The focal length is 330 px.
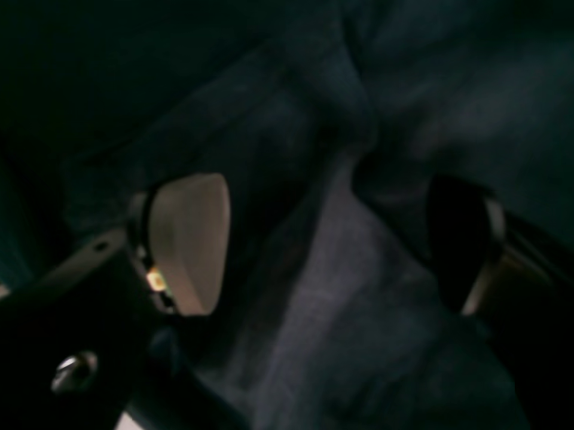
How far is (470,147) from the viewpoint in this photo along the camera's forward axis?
116mm

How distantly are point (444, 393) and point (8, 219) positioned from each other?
239 millimetres

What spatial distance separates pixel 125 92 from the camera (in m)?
0.173

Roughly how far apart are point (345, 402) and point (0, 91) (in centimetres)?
25.1

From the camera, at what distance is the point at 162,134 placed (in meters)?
0.166

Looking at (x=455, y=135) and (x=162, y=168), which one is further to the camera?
(x=162, y=168)

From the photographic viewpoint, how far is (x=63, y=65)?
0.185m

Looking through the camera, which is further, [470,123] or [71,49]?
[71,49]

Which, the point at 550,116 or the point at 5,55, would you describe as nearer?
the point at 550,116

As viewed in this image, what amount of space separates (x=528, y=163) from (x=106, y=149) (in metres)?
0.194

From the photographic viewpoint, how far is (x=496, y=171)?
11.7 centimetres

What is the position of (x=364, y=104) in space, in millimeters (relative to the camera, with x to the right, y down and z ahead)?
(31, -44, 128)

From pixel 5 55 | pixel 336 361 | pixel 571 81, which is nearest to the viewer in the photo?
pixel 571 81

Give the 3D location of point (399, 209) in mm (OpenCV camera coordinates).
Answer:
(45, -2, 127)

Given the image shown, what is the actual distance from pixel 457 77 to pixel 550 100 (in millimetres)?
32

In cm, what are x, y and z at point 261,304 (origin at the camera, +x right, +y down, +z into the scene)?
(-1.1, 4.2, 15.4)

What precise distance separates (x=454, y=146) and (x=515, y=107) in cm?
2.4

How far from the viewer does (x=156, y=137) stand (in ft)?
0.550

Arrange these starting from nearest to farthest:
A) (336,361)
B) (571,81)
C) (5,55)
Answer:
(571,81)
(336,361)
(5,55)

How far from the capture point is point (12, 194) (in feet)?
0.655

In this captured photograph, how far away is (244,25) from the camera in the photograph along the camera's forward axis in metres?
0.146

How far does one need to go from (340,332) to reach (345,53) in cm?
11.7

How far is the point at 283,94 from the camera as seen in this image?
14.2 centimetres
